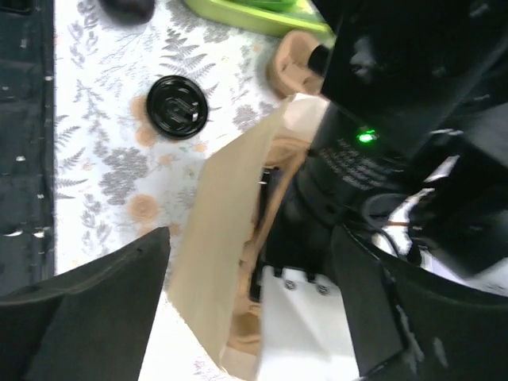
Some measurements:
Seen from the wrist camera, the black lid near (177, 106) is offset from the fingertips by 11 centimetres to the left.
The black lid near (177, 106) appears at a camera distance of 45 centimetres.
